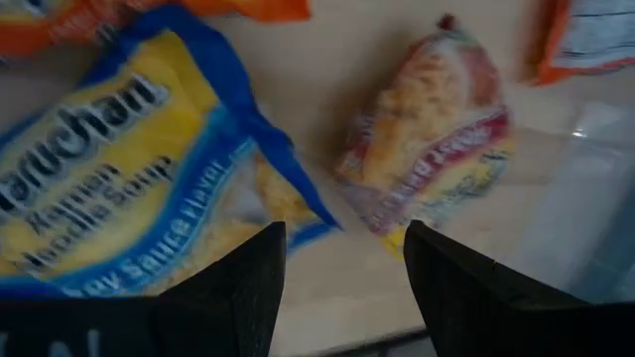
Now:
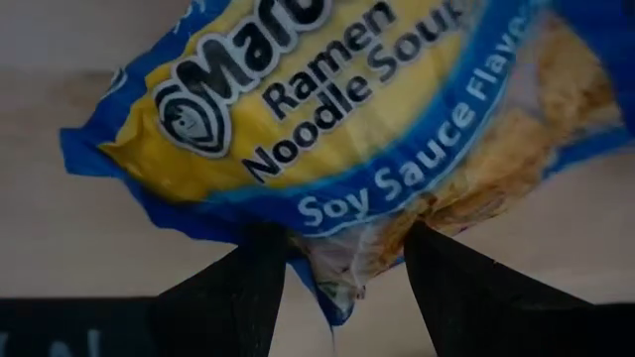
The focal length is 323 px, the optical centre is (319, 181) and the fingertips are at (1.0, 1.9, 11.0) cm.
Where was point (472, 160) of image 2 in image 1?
[196, 251]
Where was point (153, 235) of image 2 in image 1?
out of view
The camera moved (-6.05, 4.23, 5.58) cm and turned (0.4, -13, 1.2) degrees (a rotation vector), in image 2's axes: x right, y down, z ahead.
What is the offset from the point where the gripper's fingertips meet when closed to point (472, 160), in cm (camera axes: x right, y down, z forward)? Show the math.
Match in image 1: (196, 251)
Lens distortion: small
Without the rotation = (196, 251) rotated by (-0.4, 13, -1.2) degrees = (276, 251)
Shift in x = 276 - 472 = -196 px
Pixels from centre = 276 - 319 = -43 px
Depth = (focal length * move right - pixels from centre * move ahead) / shift = (323 * (-6.05) - (-43) * 5.58) / (-196) = (-1954.15 - (-239.94)) / (-196) = -1714.21 / (-196) = 8.7 cm
Right of the camera = (x - centre x) * depth / focal length = (472 - 319) * 8.7 / 323 = 4.1 cm
Down from the camera = (y - centre y) * depth / focal length = (160 - 181) * 8.7 / 323 = -0.6 cm
Offset = (right, down, depth) - fingertips = (4.1, -0.6, 8.7) - (1.0, 1.9, 11.0) = (3.1, -2.5, -2.3) cm
Between the fingers? no
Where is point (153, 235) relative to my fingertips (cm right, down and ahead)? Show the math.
Match in image 1: out of view, so can't triangulate
Depth ≈ 12.4 cm
Right of the camera = (x - centre x) * depth / focal length = (153 - 319) * 12.4 / 323 = -6.4 cm
Down from the camera = (y - centre y) * depth / focal length = (235 - 181) * 12.4 / 323 = 2.1 cm
Offset = (right, down, depth) - fingertips = (-6.4, 2.1, 12.4) - (1.0, 1.9, 11.0) = (-7.4, 0.2, 1.4) cm
Between the fingers? no
